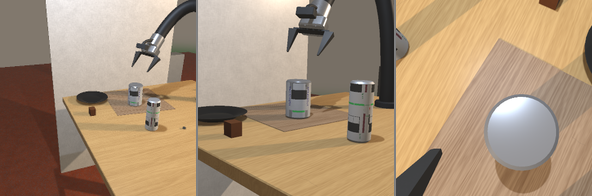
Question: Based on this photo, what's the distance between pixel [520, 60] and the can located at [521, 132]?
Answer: Best guess: 167mm.

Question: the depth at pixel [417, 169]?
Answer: Approximately 90mm.

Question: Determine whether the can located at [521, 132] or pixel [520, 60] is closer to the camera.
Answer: The can located at [521, 132] is in front.

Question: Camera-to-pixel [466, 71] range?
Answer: It's about 314mm away.

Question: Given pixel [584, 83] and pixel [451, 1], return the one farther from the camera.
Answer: My answer is pixel [451, 1].

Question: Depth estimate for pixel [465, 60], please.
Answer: Pixel [465, 60] sits about 319mm away.

